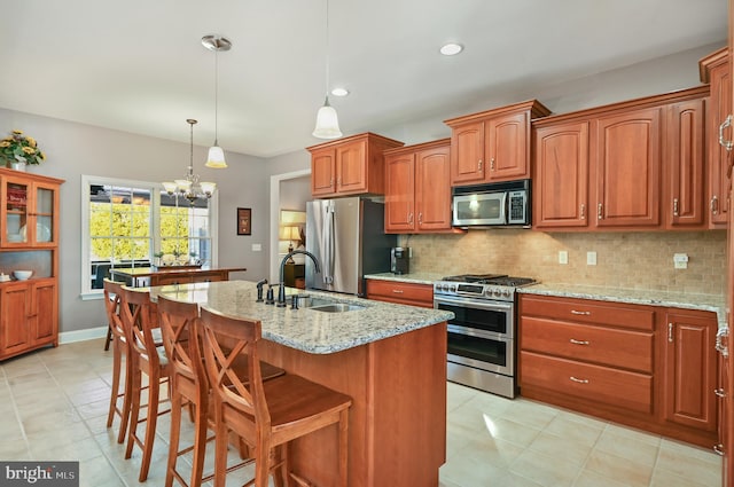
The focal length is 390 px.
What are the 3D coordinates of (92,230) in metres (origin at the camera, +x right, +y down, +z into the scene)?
(-3.50, -0.16, 4.96)

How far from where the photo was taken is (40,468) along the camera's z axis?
2191 mm

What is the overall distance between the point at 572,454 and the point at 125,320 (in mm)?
2746

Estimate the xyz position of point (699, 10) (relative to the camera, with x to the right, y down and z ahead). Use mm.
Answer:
(2038, -1429, 2395)

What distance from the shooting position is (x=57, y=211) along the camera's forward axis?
14.7 feet

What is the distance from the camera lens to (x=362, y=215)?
4219mm

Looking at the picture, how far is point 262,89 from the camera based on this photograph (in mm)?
3729

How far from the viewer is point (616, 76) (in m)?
3.19

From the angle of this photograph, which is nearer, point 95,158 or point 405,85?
point 405,85

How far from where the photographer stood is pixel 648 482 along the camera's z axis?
207 centimetres

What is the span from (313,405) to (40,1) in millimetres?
2872

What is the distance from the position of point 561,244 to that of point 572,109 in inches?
46.8

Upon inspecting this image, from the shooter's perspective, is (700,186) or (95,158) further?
(95,158)

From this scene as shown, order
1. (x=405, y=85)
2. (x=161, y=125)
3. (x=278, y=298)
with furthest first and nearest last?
(x=161, y=125) > (x=405, y=85) > (x=278, y=298)

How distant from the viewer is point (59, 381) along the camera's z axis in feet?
11.3

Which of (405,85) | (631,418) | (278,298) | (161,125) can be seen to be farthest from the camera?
(161,125)

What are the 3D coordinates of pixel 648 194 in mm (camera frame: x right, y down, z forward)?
(2009, -352, 2783)

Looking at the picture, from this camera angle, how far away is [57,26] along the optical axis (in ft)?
8.66

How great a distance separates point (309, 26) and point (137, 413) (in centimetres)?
263

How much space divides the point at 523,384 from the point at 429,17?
2802mm

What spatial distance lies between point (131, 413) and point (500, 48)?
3.45m

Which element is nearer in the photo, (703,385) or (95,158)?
(703,385)

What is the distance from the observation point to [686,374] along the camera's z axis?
8.02ft
